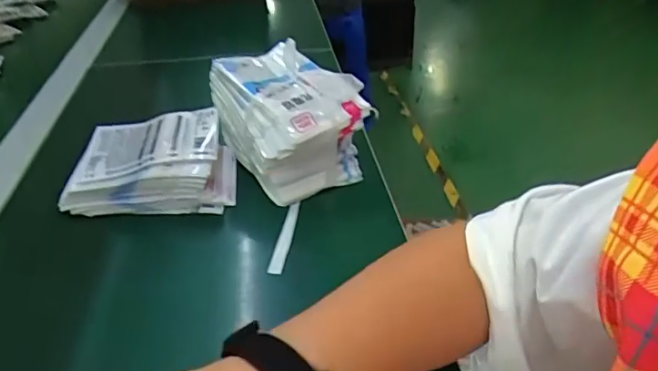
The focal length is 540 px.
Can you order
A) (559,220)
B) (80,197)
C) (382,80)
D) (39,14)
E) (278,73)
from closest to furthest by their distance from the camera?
(559,220) < (80,197) < (278,73) < (39,14) < (382,80)

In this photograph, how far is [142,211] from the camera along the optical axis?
1.725 ft

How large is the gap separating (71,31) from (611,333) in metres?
1.30

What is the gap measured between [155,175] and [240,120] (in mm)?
102

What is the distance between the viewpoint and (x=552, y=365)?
318 millimetres

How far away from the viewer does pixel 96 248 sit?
1.691 ft

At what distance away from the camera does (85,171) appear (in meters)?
0.53

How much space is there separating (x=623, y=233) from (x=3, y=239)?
512 mm

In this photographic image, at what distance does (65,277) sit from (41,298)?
36 millimetres

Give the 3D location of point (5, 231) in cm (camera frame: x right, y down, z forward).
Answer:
(-31.0, 4.4, 49.6)

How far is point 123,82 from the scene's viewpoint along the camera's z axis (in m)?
0.90

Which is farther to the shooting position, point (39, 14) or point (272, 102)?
point (39, 14)

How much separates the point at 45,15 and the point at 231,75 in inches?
30.07

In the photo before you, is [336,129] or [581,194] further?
[336,129]

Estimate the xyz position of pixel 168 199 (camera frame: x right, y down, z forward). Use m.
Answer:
(-0.159, 0.013, 0.522)

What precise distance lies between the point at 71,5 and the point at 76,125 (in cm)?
40.9

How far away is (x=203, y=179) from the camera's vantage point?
515mm

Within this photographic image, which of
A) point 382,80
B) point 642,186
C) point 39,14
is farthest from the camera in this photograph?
point 382,80

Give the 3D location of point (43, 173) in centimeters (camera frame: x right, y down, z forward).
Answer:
(-56.5, -2.4, 103.1)

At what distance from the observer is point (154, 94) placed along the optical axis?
3.065 feet

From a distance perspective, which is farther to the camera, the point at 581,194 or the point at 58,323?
the point at 58,323

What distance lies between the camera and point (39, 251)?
0.51m

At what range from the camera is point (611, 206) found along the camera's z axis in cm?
29.1
